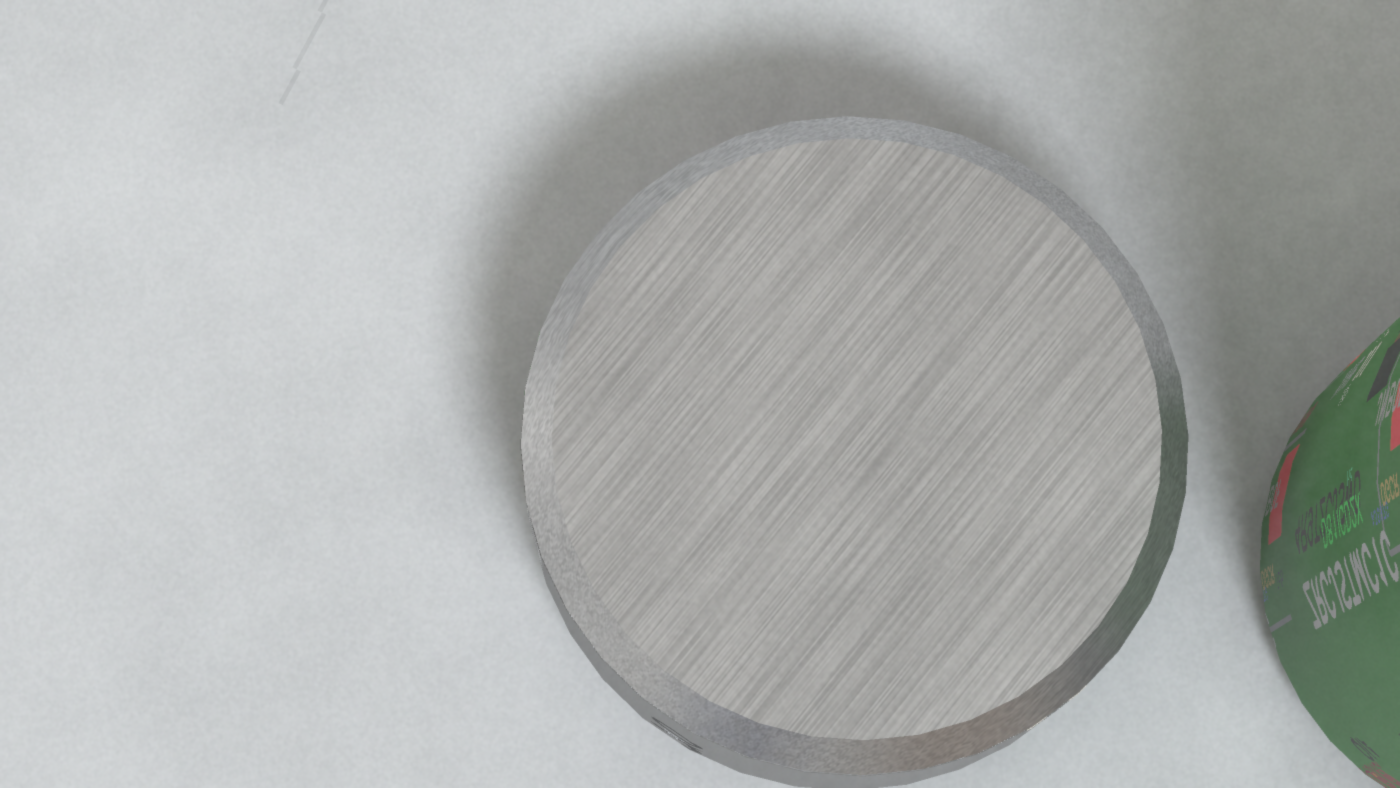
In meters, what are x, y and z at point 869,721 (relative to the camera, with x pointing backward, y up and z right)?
(-0.422, -0.041, 0.021)

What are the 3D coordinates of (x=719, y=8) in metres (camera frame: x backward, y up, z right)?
(-0.475, 0.054, 0.003)

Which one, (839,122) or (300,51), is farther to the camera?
(300,51)

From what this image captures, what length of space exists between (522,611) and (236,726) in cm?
4.1

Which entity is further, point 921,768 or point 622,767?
point 622,767

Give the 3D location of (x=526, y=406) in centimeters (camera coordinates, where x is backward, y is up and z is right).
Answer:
(-43.2, -0.2, -2.2)

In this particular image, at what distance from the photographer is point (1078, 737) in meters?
0.457

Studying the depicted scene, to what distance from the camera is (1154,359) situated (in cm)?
43.2

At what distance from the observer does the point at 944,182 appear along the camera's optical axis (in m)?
0.435

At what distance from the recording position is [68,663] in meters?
0.456

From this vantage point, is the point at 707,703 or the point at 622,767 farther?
the point at 622,767

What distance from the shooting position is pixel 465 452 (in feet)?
1.517

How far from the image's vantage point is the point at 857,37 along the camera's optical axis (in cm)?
47.4

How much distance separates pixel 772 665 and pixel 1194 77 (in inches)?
4.37

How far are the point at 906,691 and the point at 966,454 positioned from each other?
0.031 metres

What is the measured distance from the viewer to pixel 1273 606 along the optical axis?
449 mm

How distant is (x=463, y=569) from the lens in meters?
0.459

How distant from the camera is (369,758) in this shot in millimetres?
454

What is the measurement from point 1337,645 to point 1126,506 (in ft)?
0.102

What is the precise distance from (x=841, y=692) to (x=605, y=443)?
43 millimetres

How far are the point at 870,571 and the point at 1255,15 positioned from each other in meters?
0.107
